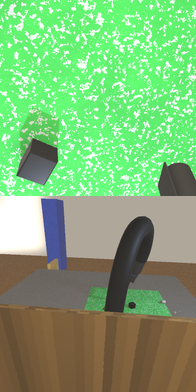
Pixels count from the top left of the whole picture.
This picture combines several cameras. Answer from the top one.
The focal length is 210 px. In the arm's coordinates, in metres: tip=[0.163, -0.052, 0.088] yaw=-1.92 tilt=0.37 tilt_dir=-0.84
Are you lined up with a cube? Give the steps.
Cube: pixel (38, 162)
Spot straight below the gripper: (66, 108)
Gap right in the picture ≈ -0.030 m
Gap up in the picture ≈ -0.042 m
Picture right, in the arm's axes = (cos(yaw), sin(yaw)) = (cos(-1.92), sin(-1.92)) = (-0.342, -0.940)
Picture up, in the arm's axes = (-sin(yaw), cos(yaw)) = (0.940, -0.342)
Move = gap right * picture right + gap up * picture up = -0.030 * (-0.342, -0.940) + (-0.042) * (0.940, -0.342) = (-0.029, 0.043) m
Target = tip + move = (0.163, -0.052) + (-0.029, 0.043) = (0.134, -0.009) m
Length of the move = sqrt((-0.029)^2 + 0.043^2) = 0.052 m
Lined up (within 0.02 m)? 0.052 >= 0.02, so no
